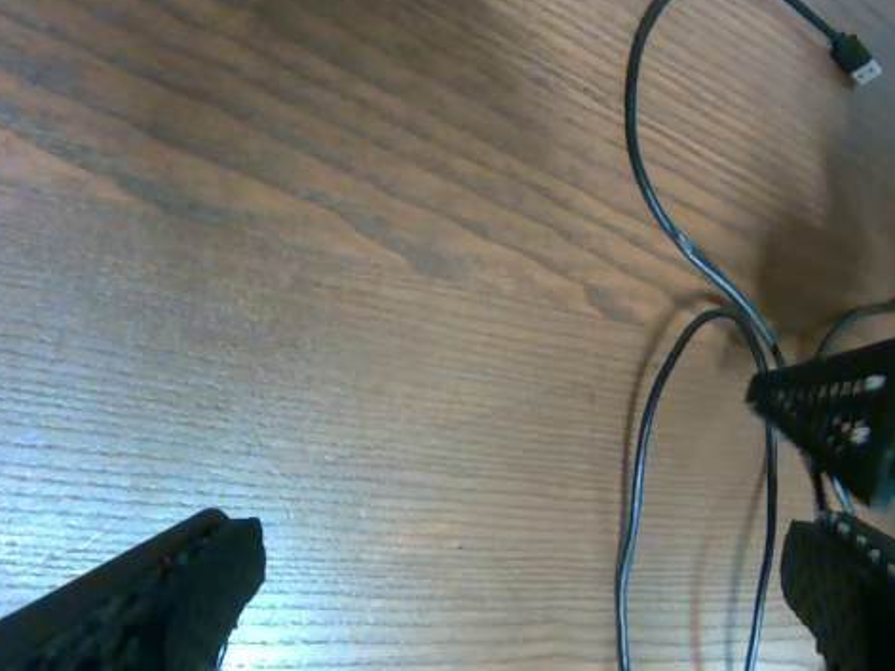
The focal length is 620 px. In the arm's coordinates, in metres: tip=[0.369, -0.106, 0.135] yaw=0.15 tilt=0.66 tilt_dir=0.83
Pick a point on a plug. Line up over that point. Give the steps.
Plug: at (850, 54)
Spot straight below the gripper: (315, 402)
Error right in the image ≈ 0.285 m
Error up in the image ≈ 0.173 m
Image right, in the arm's axes = (cos(yaw), sin(yaw)) = (cos(0.15), sin(0.15)) = (0.989, 0.149)
Image up, in the arm's axes = (-sin(yaw), cos(yaw)) = (-0.149, 0.989)
Move = error right × image right + error up × image up = 0.285 × (0.989, 0.149) + 0.173 × (-0.149, 0.989) = (0.256, 0.214) m
Goal = tip + move = (0.369, -0.106) + (0.256, 0.214) = (0.625, 0.108) m
Length of the move = √(0.256² + 0.214²) = 0.334 m
Lined up already (within 0.02 m)? 0.334 ≥ 0.02, so no
